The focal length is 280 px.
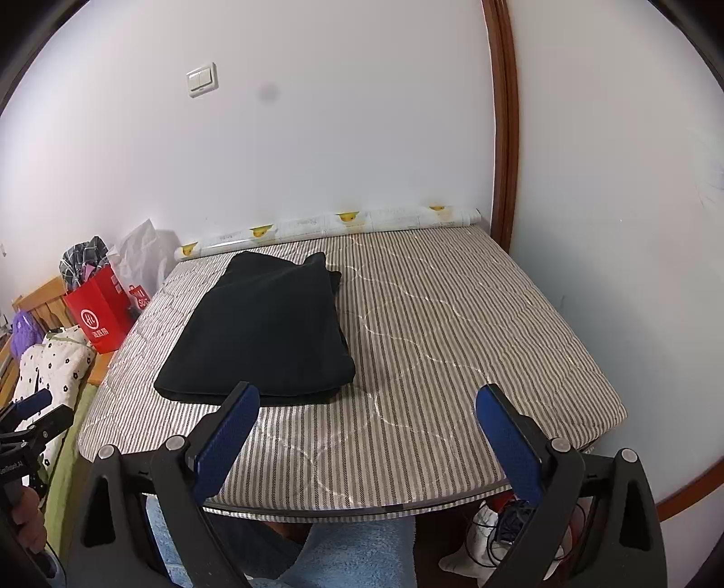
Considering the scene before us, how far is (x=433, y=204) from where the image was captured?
735 millimetres

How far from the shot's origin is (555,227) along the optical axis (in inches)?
21.03

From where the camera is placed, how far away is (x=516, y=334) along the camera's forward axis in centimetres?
39.0

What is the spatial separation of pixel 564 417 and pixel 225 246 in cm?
83.0

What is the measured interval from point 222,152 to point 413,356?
697mm

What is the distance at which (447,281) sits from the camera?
1.686ft

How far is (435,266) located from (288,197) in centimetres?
43.4

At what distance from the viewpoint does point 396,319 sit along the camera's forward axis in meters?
0.446

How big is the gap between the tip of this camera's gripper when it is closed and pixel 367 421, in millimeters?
204

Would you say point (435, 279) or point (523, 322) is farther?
point (435, 279)

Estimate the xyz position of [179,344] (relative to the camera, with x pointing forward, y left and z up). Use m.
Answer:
(0.355, 0.284, -0.056)

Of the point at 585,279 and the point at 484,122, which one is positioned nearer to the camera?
the point at 585,279

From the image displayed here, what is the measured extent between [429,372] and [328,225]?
0.488m

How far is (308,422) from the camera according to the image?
31.3 cm

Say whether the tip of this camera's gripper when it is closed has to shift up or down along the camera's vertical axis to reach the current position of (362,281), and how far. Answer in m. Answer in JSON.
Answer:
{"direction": "up", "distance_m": 0.087}

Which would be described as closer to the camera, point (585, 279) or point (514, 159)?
point (585, 279)

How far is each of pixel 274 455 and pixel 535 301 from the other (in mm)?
476

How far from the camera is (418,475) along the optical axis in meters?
0.252

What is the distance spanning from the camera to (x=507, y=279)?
50.6cm

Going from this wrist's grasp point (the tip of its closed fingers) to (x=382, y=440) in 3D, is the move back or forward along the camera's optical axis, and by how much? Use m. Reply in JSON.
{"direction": "forward", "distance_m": 0.160}

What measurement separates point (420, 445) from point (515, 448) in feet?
0.751

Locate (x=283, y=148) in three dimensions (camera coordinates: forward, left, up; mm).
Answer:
(618, 217, 408)

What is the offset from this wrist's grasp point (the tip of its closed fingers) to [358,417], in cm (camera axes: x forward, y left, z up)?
(18.5, 1.2, -9.2)

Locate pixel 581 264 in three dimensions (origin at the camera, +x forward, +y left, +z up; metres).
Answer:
(0.471, -0.455, 0.091)

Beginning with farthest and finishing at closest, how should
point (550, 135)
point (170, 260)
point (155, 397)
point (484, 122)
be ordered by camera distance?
point (170, 260), point (484, 122), point (550, 135), point (155, 397)

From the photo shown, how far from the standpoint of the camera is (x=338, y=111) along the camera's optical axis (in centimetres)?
57.4

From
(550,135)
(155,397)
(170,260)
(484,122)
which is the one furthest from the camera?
(170,260)
